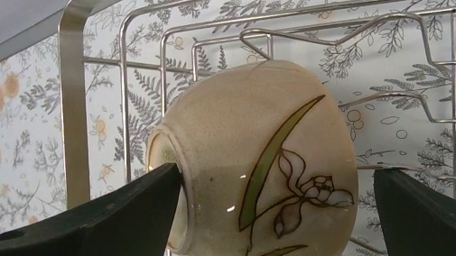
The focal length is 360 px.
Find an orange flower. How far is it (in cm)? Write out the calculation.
Pixel: (12, 82)
Endpoints: (11, 73), (11, 97)
Size in pixels = 97 - 73 = 24 px
True size ≈ 2.8 cm
Distance from the camera = focal length × true size / size in pixels = 360 × 2.8 / 24 = 42.0 cm
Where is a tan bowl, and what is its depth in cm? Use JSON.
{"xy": [256, 138], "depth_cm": 13.6}
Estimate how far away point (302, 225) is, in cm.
14.0
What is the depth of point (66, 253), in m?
0.07
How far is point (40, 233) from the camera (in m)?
0.08
